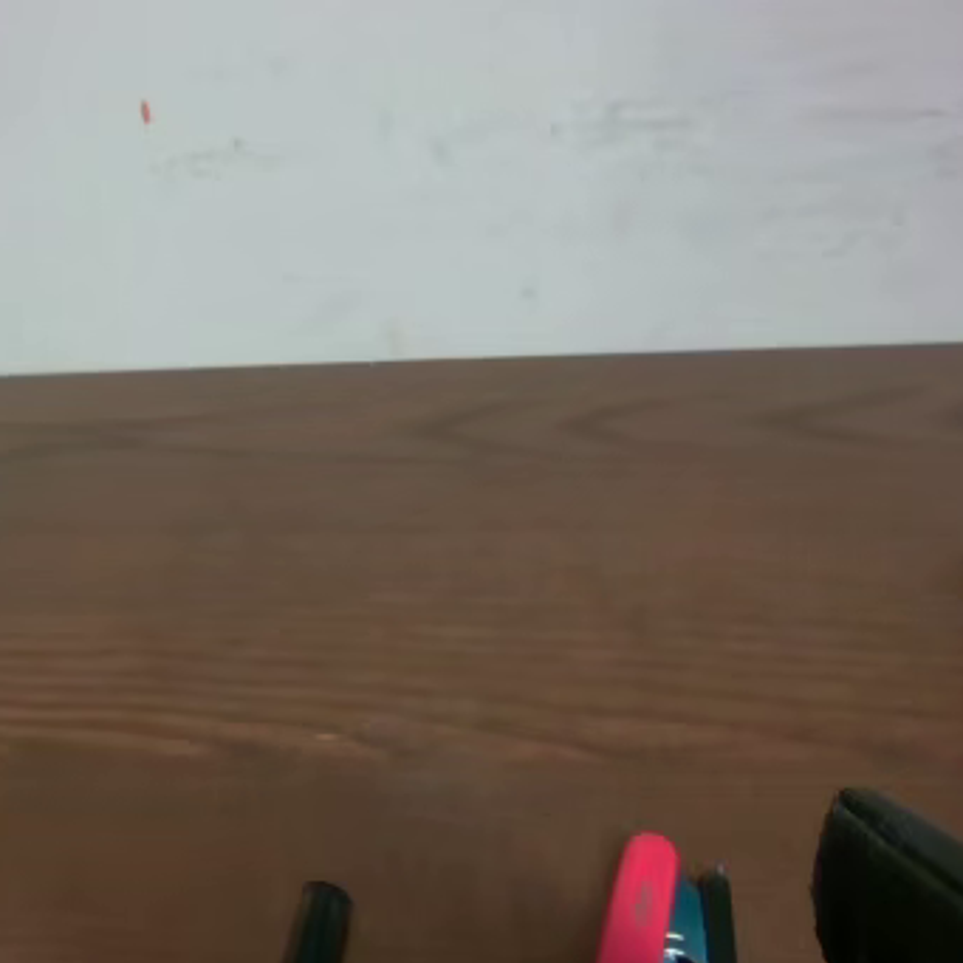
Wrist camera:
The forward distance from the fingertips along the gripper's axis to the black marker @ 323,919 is eleven centimetres.
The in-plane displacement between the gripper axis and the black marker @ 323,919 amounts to one centimetre left and fourteen centimetres down.
